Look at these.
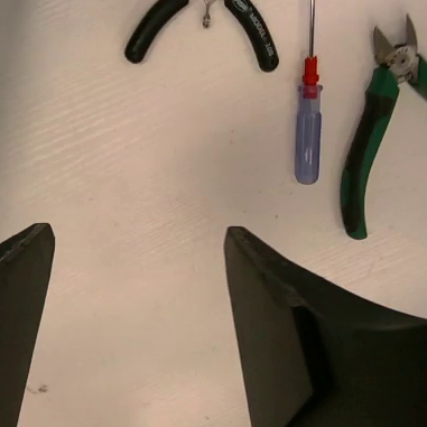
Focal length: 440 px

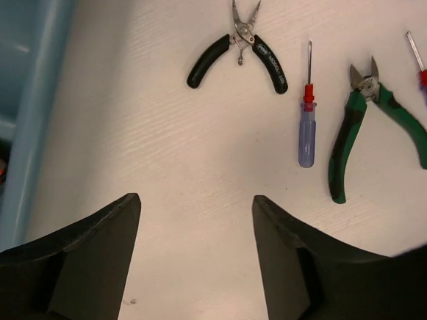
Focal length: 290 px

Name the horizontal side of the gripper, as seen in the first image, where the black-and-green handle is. right
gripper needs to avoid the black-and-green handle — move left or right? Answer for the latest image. left
